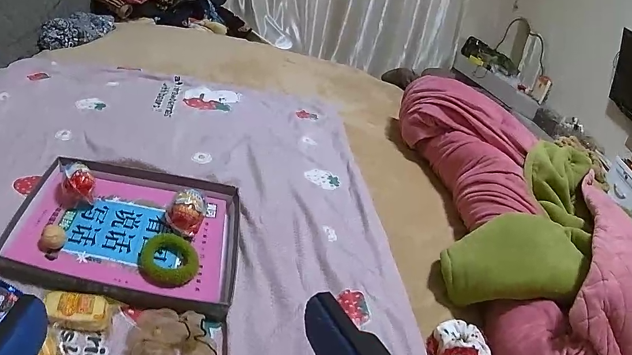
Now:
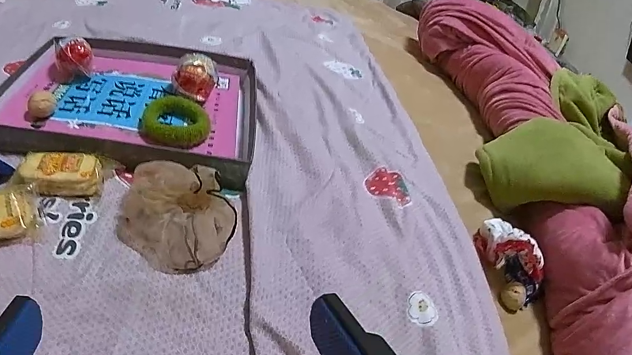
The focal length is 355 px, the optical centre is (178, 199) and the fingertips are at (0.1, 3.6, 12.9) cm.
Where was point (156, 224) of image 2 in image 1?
out of view
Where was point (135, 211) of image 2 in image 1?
[138, 354]
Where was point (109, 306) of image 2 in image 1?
out of view
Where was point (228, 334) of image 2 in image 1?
out of view
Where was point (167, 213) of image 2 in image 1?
out of view
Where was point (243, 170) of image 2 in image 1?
[224, 310]
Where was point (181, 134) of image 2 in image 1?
[174, 277]
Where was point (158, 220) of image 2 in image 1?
out of view
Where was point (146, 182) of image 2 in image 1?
[148, 334]
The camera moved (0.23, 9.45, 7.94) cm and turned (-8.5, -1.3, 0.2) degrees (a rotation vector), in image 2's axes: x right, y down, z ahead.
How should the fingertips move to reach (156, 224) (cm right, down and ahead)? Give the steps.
In image 1: out of view, so can't triangulate
Estimated depth ≈ 26.0 cm
Right of the camera = (x − centre x) × depth ÷ focal length = (156 − 178) × 26.0 ÷ 355 = -1.6 cm
Down from the camera = (y − centre y) × depth ÷ focal length = (224 − 199) × 26.0 ÷ 355 = 1.8 cm
Offset = (right, down, depth) − fingertips = (-1.6, 1.8, 26.0) − (0.1, 3.6, 12.9) = (-1.7, -1.8, 13.1) cm
Between the fingers? no
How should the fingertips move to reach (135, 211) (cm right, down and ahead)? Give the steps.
In image 1: (138, 354)
Lens distortion: too large to triangulate
Estimated depth ≈ 26.7 cm
Right of the camera = (x − centre x) × depth ÷ focal length = (135 − 178) × 26.7 ÷ 355 = -3.2 cm
Down from the camera = (y − centre y) × depth ÷ focal length = (211 − 199) × 26.7 ÷ 355 = 0.9 cm
Offset = (right, down, depth) − fingertips = (-3.2, 0.9, 26.7) − (0.1, 3.6, 12.9) = (-3.3, -2.7, 13.8) cm
Between the fingers? no
